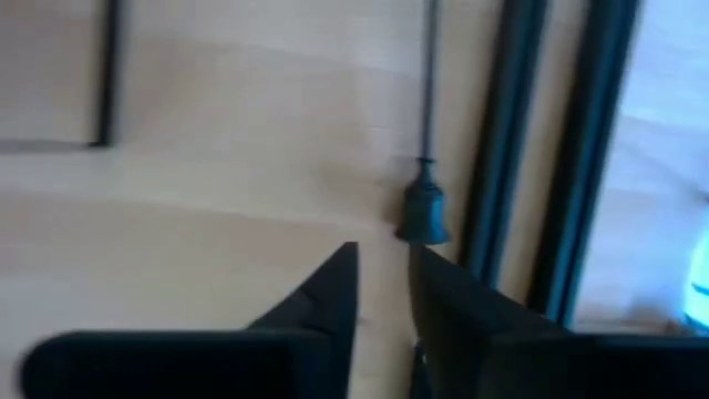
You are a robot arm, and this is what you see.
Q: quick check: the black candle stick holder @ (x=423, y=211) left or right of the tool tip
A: Right.
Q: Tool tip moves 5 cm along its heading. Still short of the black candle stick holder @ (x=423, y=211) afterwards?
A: Yes.
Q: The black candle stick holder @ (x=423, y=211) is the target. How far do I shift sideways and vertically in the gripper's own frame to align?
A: Right: 2.8 cm, then down: 2.1 cm.
